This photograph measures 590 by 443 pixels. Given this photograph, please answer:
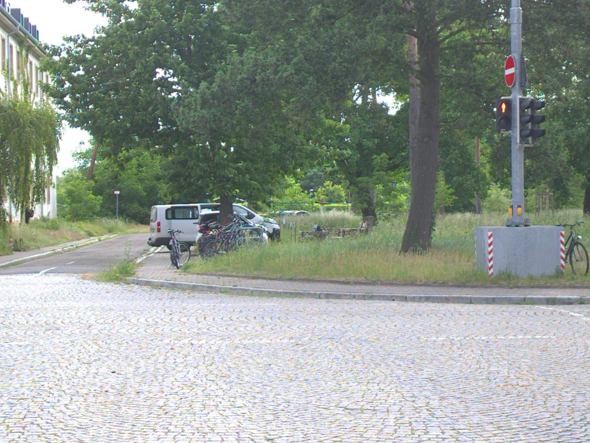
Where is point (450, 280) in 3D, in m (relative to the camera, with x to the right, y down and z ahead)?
(2.89, 1.08, 25.87)

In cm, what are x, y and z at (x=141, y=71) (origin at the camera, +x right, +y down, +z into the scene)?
(-499, -484, 4516)

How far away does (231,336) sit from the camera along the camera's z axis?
54.8 feet

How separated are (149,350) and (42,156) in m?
43.8

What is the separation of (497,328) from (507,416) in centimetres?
698

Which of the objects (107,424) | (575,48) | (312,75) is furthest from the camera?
(575,48)

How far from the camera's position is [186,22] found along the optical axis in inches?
1706

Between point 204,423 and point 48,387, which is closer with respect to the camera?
point 204,423

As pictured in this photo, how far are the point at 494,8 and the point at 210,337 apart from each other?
17200 millimetres

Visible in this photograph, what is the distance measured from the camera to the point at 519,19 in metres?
28.1

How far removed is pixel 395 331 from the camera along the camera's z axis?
55.8 feet

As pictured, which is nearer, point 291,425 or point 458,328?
point 291,425

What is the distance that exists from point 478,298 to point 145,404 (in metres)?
13.5

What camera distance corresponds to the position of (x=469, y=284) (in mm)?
25580

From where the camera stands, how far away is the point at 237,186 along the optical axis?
45.5 metres

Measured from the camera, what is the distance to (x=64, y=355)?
47.8ft

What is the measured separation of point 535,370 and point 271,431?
4.48m

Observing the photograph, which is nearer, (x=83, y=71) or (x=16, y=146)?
(x=83, y=71)

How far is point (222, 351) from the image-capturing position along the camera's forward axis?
49.4 feet

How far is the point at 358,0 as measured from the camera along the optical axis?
29152 millimetres

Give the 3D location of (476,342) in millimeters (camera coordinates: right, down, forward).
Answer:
(2070, 1365, 15919)

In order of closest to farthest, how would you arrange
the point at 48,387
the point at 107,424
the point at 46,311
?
1. the point at 107,424
2. the point at 48,387
3. the point at 46,311

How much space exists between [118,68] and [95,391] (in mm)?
34571
